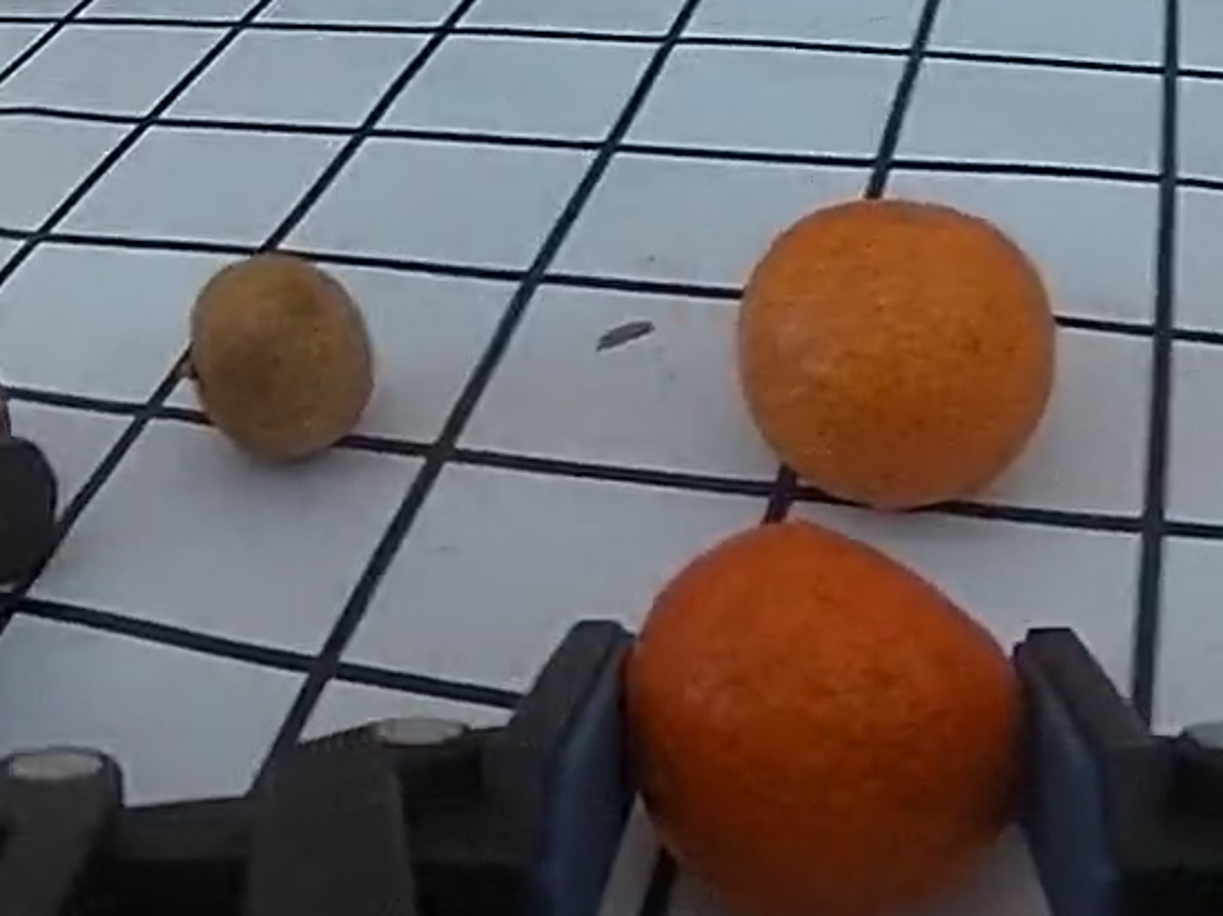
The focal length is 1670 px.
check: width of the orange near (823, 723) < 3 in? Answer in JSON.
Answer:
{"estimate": true}
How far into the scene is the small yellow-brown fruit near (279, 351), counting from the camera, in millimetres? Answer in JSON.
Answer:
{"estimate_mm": 205}
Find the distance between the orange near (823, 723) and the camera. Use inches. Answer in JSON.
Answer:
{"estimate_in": 5}
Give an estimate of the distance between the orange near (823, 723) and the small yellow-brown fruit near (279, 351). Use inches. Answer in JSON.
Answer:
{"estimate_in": 4}
